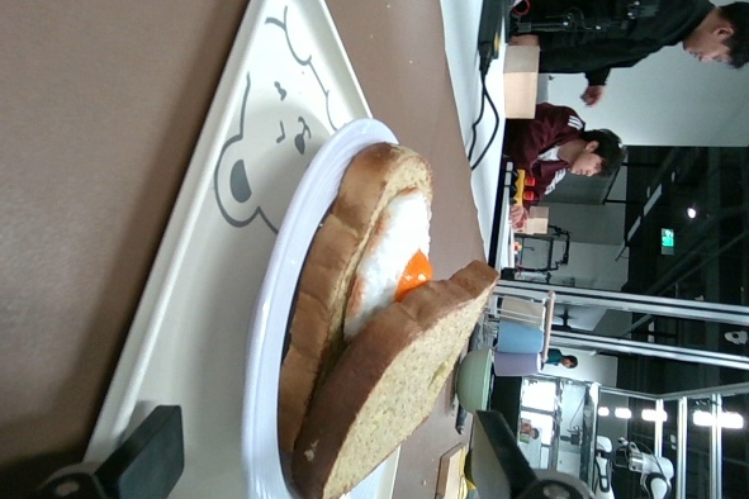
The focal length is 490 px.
**Give the depth of the egg-bearing slice relative to the camera.
a. 43.5 cm
b. 22.7 cm**
b

**Could you tell me how far to the left or right the egg-bearing slice is from the fingers?
a. right 2.4 cm
b. left 2.4 cm**
a

